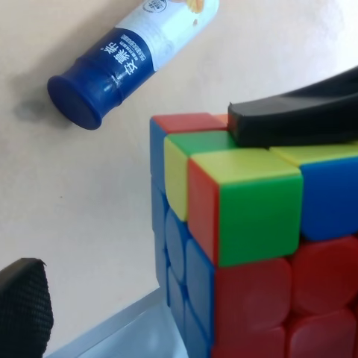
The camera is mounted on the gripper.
Prompt: how much distance between gripper fingers and the cube located at (294, 261)
A. 0.091 meters B. 0.022 meters C. 0.045 meters D. 0.187 meters
Response: B

